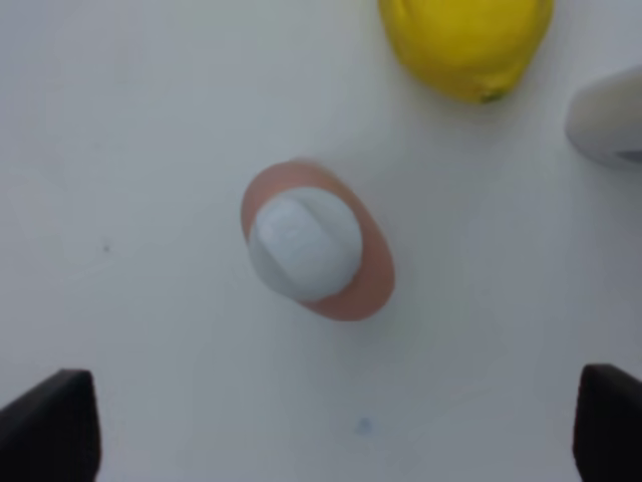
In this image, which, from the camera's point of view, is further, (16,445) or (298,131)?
(298,131)

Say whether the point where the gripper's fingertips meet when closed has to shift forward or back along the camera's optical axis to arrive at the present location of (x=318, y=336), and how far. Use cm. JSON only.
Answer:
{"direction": "forward", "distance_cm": 14.1}

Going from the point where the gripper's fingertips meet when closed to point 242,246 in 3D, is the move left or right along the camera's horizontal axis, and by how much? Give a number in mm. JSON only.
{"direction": "left", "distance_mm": 38}

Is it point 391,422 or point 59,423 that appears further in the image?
point 391,422

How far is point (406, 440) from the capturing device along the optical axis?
0.266m

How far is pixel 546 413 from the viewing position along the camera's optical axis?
0.263 metres

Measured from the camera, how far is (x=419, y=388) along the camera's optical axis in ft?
0.863

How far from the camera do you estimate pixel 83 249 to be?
0.258 m

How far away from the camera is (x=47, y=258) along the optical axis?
259 millimetres

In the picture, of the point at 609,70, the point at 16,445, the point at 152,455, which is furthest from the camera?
the point at 152,455

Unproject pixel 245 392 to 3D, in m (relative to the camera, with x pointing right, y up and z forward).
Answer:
(-0.033, -0.064, 0.265)

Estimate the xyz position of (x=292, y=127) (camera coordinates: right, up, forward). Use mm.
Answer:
(-12, 48, 249)

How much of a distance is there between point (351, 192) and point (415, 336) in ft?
0.223

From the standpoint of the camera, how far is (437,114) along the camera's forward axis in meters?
0.247

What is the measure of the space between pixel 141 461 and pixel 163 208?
113 millimetres

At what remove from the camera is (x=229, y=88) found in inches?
9.74

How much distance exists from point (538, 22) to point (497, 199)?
75 millimetres

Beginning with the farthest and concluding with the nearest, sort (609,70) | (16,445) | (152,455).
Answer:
(152,455) > (609,70) > (16,445)

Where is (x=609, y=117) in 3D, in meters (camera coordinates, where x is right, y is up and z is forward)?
(0.097, 0.043, 0.206)

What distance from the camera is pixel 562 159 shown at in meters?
0.248

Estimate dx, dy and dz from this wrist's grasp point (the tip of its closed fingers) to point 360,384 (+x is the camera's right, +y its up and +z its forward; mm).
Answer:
(13, -30, 144)

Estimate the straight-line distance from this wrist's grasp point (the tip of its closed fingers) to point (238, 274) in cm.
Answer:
14.5

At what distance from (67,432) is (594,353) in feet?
0.729

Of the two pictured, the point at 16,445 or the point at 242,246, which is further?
the point at 242,246

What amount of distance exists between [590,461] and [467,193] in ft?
0.493

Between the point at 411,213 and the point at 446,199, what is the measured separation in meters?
0.015

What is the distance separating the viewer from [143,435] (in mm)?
269
